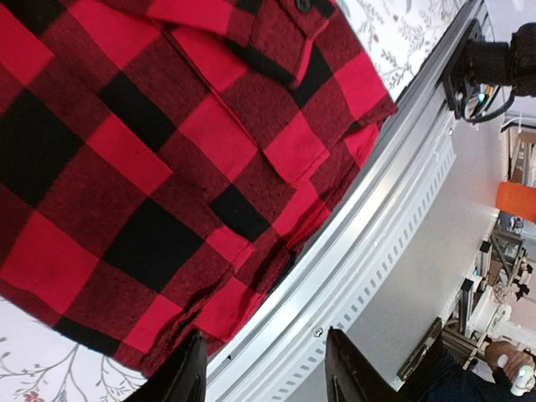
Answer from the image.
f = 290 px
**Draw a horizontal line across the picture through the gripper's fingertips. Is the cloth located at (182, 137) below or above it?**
above

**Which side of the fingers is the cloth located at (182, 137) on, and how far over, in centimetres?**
left: 4.0 centimetres

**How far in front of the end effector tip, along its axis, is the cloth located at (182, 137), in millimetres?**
approximately 69 millimetres

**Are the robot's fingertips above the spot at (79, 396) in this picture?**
yes

